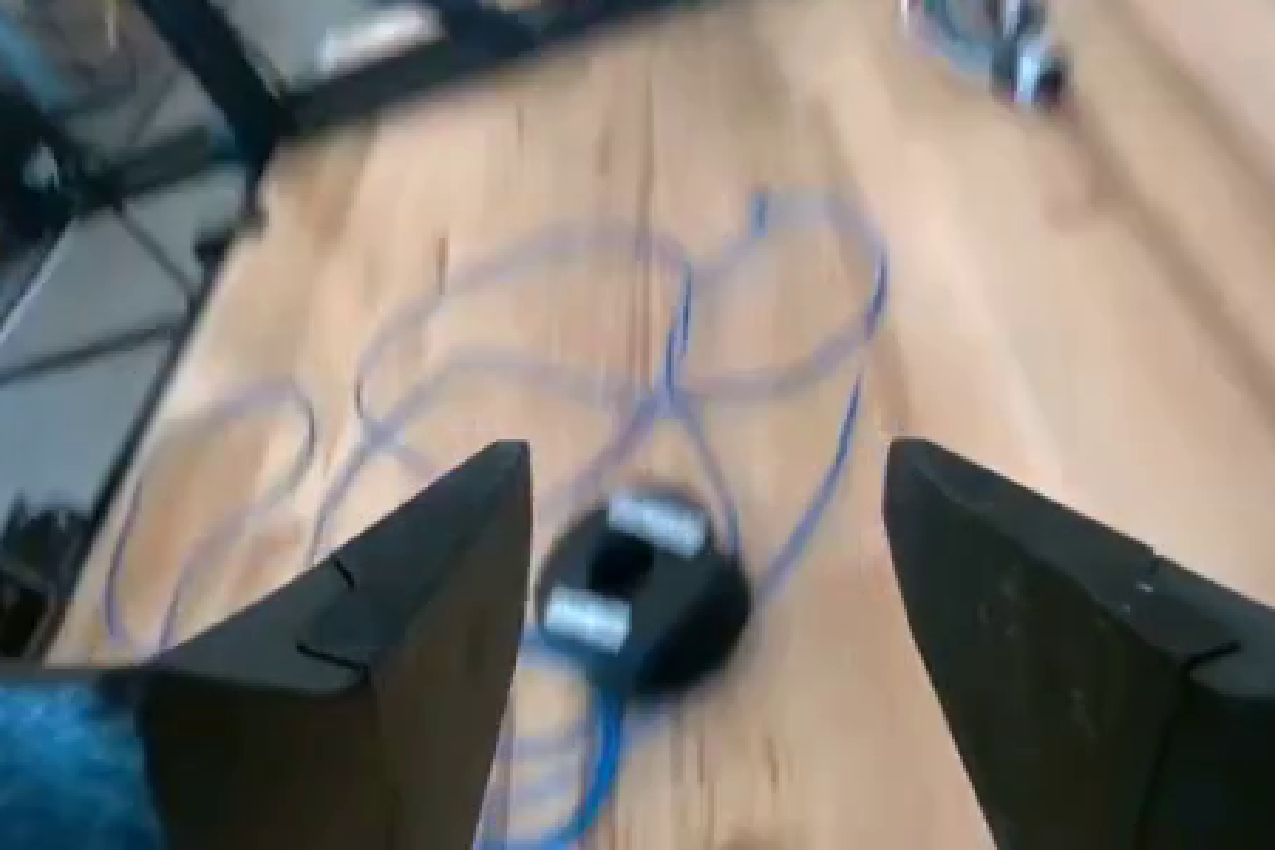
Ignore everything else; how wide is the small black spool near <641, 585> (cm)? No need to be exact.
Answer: 6 centimetres or so.
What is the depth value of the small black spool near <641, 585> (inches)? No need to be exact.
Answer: Roughly 12 inches.
